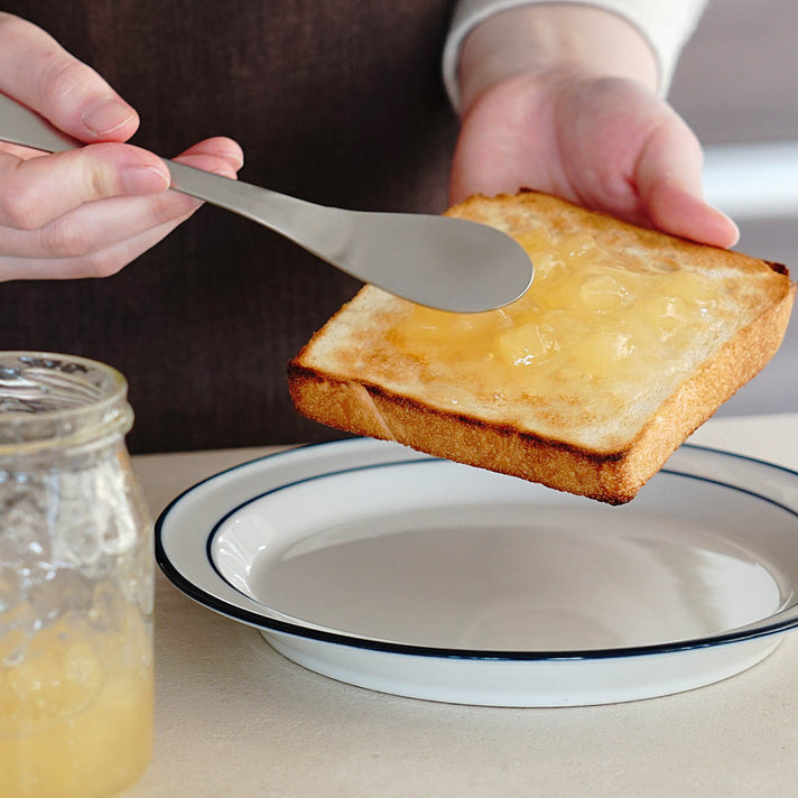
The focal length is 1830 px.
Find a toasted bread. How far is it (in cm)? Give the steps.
Position in the image: (557, 353)
Opposite edges: (293, 398), (790, 308)
Size in pixels = sqrt((790 - 293)^2 + (398 - 308)^2) = 505 px
Physical size: about 15.5 cm
Distance from the camera = focal length * physical size / size in pixels = 1830 * 15.5 / 505 = 56.2 cm
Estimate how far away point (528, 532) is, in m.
0.580
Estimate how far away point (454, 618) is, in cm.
52.2
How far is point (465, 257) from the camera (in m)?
0.544
